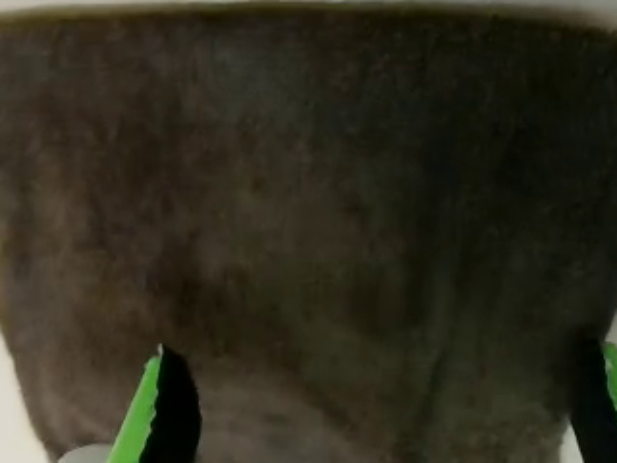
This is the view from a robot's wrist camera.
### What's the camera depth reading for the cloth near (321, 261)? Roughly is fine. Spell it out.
six inches

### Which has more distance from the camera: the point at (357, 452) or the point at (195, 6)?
the point at (357, 452)

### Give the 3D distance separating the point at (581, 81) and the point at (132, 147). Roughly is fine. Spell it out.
four inches

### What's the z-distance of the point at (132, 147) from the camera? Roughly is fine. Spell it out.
six inches

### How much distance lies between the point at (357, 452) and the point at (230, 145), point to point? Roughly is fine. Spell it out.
three inches

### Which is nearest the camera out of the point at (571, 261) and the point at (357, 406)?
the point at (571, 261)

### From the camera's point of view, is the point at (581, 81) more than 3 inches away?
yes

